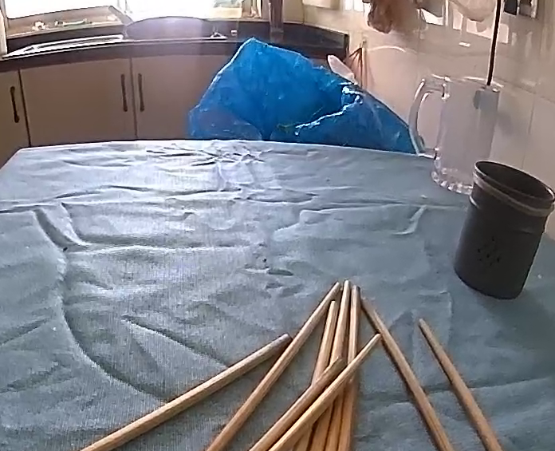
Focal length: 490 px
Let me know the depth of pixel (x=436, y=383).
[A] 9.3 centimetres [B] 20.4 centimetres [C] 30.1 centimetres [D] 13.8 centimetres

[C]

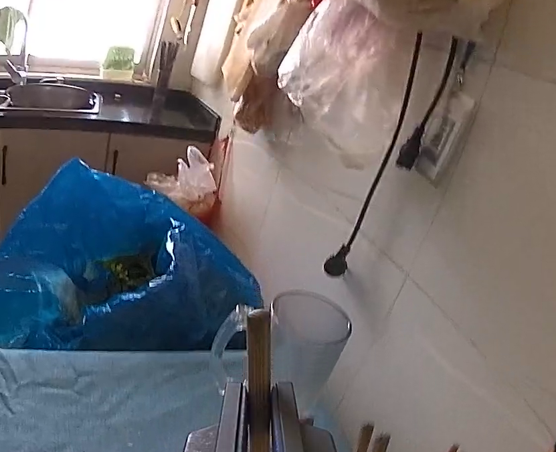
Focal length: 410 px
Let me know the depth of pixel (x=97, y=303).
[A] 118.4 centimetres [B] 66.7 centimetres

[B]

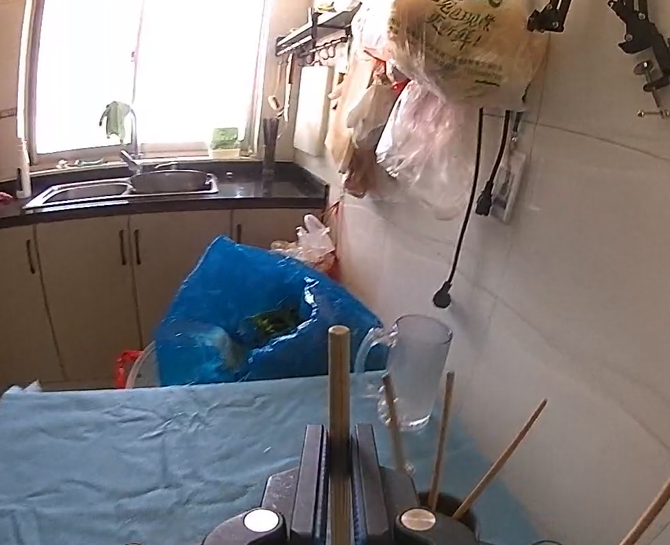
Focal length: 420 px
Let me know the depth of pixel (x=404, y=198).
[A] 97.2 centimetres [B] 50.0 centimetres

[A]

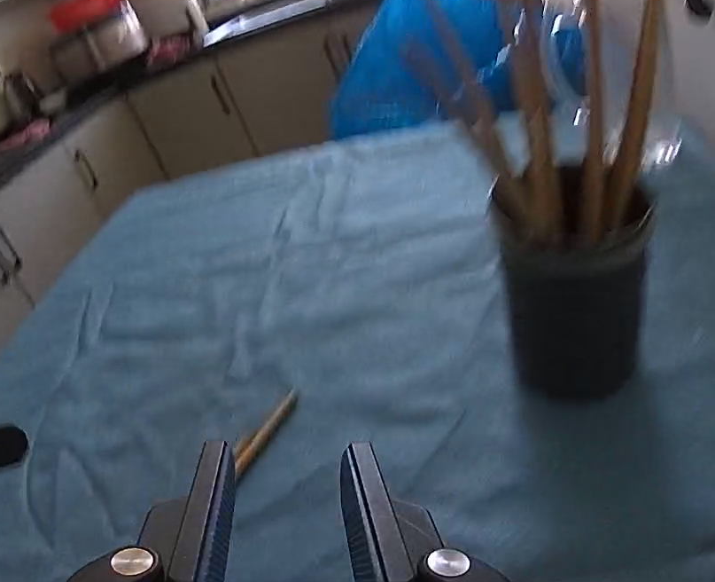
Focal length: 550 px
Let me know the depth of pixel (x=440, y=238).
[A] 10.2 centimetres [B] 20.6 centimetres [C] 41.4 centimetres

[C]

